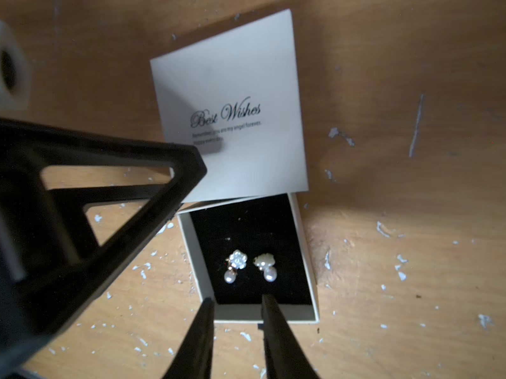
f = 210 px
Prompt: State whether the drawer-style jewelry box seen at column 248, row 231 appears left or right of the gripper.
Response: right

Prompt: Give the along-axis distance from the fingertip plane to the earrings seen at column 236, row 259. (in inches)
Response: 1.9

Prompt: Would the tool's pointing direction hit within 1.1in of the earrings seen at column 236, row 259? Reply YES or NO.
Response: YES

